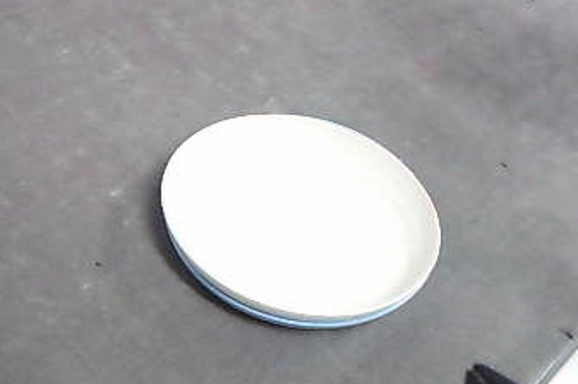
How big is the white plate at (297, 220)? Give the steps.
Actual size ~ 19.7 cm
Edges: (167, 221), (438, 221)
Size in the image = 438 - 167 = 271 px
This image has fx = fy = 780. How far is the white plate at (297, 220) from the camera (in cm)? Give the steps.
Depth = focal length * actual size / size in the image = 780 * 19.7 / 271 = 56.7 cm
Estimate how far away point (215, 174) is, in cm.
59.3
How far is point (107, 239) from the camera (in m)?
0.563
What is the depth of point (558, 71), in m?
0.727
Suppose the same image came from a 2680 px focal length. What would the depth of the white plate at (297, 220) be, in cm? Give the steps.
Depth = focal length * actual size / size in the image = 2680 * 19.7 / 271 = 194.8 cm
